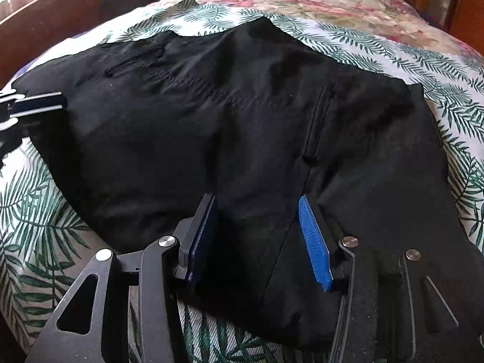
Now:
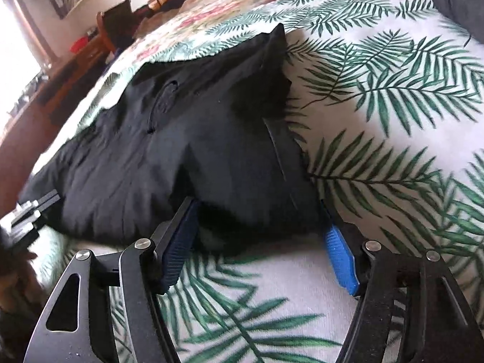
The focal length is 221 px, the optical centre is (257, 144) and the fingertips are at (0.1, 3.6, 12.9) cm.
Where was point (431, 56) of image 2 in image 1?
out of view
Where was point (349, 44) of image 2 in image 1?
[472, 157]
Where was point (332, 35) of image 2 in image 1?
[460, 134]
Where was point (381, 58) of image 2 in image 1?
out of view
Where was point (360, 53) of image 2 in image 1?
[480, 175]
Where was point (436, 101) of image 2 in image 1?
out of view
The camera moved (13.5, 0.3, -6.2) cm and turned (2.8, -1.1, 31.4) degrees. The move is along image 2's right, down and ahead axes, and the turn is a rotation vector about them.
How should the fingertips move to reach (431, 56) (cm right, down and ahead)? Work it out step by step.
Match in image 1: out of view, so can't triangulate
Estimated depth ≈ 16.2 cm
Right of the camera ≈ 18.1 cm
Down from the camera ≈ -9.1 cm
From the fingertips = (right, down, depth) − fingertips = (18.1, -9.1, 16.2) − (0.1, 3.6, 12.9) = (18.0, -12.7, 3.3) cm
Is that point where the fingertips would close? no
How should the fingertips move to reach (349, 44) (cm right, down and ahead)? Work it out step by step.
Match in image 1: (472, 157)
Lens distortion: too large to triangulate
Estimated depth ≈ 23.8 cm
Right of the camera ≈ 11.4 cm
Down from the camera ≈ -12.4 cm
From the fingertips = (right, down, depth) − fingertips = (11.4, -12.4, 23.8) − (0.1, 3.6, 12.9) = (11.3, -16.0, 10.9) cm
Is that point where the fingertips would close? no
